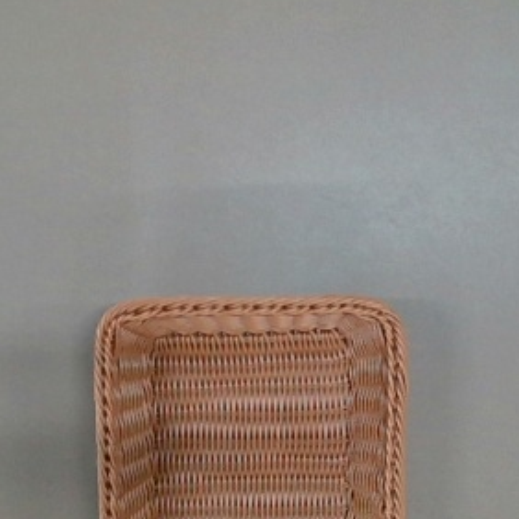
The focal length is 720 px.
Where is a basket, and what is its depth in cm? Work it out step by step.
Position in the image: (251, 415)
Edges: (101, 505), (401, 502)
Size in pixels = sqrt((401 - 101)**2 + (505 - 502)**2) = 300 px
Real size ~ 23.9 cm
Depth = focal length * real size / size in pixels = 720 * 23.9 / 300 = 57.4 cm
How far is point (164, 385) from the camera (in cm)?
61.9
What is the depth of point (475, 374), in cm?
61.9
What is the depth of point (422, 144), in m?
0.60
